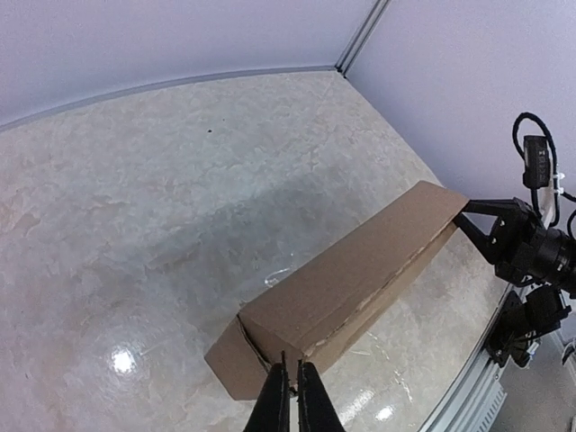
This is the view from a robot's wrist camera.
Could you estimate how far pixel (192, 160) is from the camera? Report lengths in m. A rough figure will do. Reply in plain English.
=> In camera coordinates, pixel (192, 160) has a depth of 0.46 meters.
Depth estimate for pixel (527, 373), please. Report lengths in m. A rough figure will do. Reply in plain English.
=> Pixel (527, 373) sits 0.48 meters from the camera.
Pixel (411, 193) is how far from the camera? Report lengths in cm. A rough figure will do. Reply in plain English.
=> Pixel (411, 193) is at a depth of 31 centimeters.
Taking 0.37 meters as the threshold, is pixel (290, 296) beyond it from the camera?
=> No.
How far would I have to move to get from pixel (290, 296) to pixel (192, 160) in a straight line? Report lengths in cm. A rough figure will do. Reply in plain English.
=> The distance from pixel (290, 296) to pixel (192, 160) is 33 centimeters.
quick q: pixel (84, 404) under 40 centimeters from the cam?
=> Yes.
